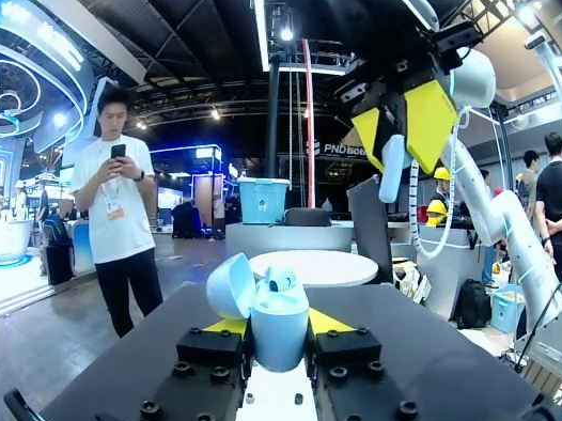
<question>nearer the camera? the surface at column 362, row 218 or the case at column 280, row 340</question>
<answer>the case at column 280, row 340</answer>
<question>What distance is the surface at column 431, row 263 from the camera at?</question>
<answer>1.8 m</answer>
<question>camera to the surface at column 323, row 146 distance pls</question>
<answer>5.2 m</answer>
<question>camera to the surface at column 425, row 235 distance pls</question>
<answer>1.9 m</answer>
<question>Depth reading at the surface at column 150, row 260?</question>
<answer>1.0 m</answer>
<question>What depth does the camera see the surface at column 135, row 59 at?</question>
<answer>2.6 m</answer>
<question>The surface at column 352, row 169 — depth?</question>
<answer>5.6 m</answer>
